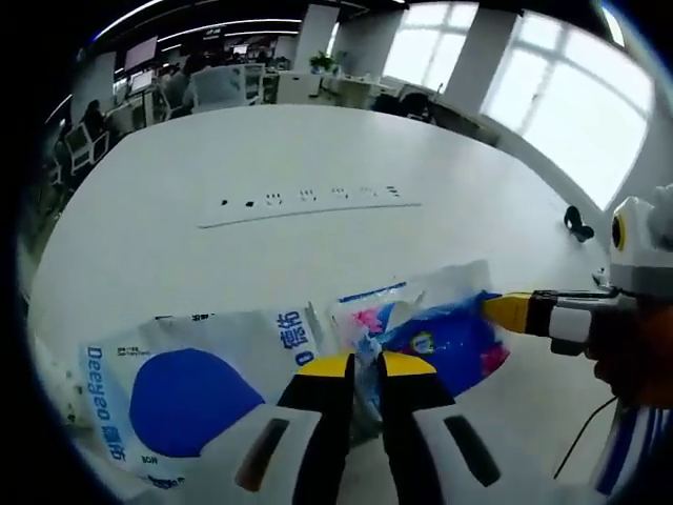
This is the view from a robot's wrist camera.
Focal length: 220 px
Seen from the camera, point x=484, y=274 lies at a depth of 16 centimeters.
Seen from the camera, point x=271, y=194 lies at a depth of 25 centimeters.
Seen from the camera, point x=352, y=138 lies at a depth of 44 centimeters.
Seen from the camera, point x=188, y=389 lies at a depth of 9 centimeters.
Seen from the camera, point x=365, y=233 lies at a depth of 24 centimeters.
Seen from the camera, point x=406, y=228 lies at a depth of 27 centimeters.
